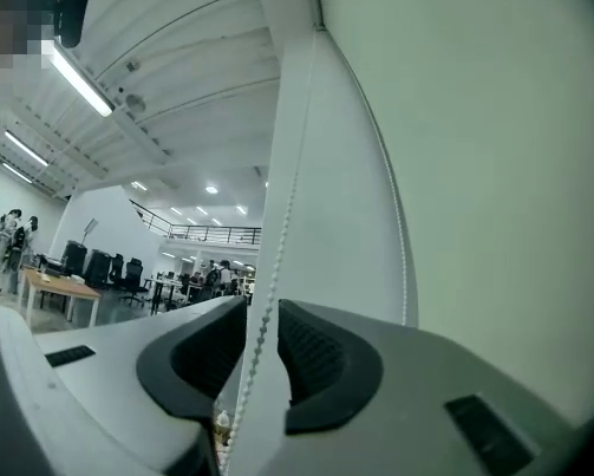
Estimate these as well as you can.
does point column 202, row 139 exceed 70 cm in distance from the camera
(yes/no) yes
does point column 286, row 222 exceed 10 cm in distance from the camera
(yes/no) yes
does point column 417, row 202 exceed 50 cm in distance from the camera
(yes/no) no
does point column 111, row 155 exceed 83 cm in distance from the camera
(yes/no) yes
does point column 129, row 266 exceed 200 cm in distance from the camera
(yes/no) yes
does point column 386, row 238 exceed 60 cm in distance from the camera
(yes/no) no
